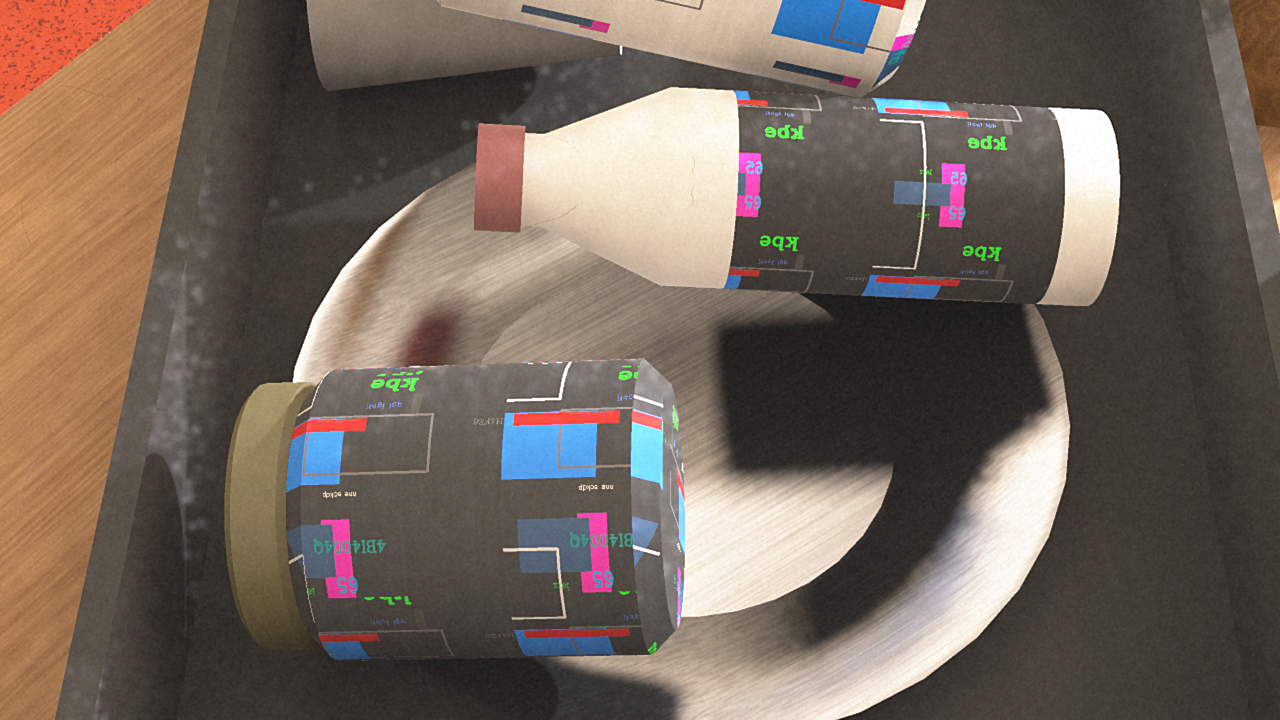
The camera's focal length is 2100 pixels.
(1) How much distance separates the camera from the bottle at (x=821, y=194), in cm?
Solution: Approximately 56.9 centimeters.
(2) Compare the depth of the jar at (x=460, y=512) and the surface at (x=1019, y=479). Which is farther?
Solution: The surface at (x=1019, y=479).
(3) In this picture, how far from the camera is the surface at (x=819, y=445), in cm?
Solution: Looks like 60.3 centimeters.
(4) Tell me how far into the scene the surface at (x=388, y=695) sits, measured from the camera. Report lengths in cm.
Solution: Somewhere near 55.9 centimeters.
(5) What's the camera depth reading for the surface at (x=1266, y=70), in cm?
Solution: Its depth is about 67.1 centimeters.
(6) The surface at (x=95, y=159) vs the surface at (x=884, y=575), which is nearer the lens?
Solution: the surface at (x=884, y=575)
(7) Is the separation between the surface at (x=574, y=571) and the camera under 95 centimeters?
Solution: yep
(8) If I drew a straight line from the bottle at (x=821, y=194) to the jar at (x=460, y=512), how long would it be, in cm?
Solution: Estimated: 14.6 centimeters.
